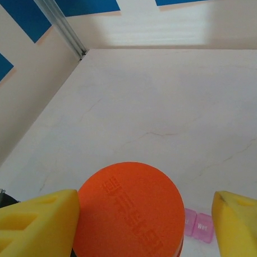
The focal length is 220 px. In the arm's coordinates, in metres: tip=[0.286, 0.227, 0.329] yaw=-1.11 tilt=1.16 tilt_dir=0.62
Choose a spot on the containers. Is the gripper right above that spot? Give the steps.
Containers: at (198, 224)
Where the gripper would land: (145, 201)
Gap right in the image ≈ -0.014 m (measured in the arm's xy plane; from this camera angle, the point appears right of the landing spot)
Gap up in the image ≈ 0.054 m (measured in the arm's xy plane; from this camera angle, the point appears below the landing spot)
Image right, in the arm's axes = (cos(yaw), sin(yaw)) = (cos(-1.11), sin(-1.11)) = (0.445, -0.896)
Image up, in the arm's axes = (-sin(yaw), cos(yaw)) = (0.896, 0.445)
Move = gap right × image right + gap up × image up = -0.014 × (0.445, -0.896) + 0.054 × (0.896, 0.445) = (0.042, 0.037) m
Goal = tip + move = (0.286, 0.227) + (0.042, 0.037) = (0.328, 0.264) m
Distance to move = √(0.042² + 0.037²) = 0.056 m
Lined up (within 0.02 m)? 0.056 ≥ 0.02, so no
